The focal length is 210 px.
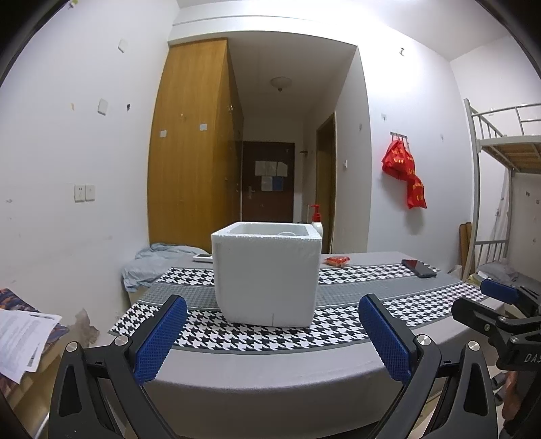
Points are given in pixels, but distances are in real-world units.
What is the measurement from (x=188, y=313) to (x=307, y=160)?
12.146 ft

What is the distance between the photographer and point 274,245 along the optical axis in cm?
31.3

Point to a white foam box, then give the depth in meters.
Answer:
(267, 277), 0.323 meters

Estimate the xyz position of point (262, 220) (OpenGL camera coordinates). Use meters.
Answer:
(-0.185, 0.288, -4.187)

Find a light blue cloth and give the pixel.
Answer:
(152, 267)

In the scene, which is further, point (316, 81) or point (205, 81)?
point (316, 81)

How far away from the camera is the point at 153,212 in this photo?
1.554 meters

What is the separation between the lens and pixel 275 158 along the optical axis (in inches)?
156.32

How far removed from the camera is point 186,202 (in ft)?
5.116

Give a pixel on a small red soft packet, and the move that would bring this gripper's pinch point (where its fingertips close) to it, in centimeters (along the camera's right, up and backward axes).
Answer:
[336, 261], offset (21.4, -5.2, -53.2)

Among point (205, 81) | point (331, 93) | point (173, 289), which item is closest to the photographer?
point (173, 289)

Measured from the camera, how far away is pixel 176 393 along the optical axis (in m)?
0.191

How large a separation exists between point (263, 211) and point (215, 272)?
3862 mm

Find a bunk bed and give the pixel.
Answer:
(500, 162)

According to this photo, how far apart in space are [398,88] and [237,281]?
219.9 centimetres

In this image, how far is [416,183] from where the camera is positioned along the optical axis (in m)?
1.437

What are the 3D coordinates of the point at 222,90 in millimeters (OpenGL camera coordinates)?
(-450, 1316, -1526)

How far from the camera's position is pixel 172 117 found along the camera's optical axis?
55.33 inches

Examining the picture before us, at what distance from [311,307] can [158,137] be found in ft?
5.844

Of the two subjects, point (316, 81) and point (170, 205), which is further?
point (316, 81)

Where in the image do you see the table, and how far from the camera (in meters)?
(271, 365), 0.248 meters

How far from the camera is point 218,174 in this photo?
1.790 m
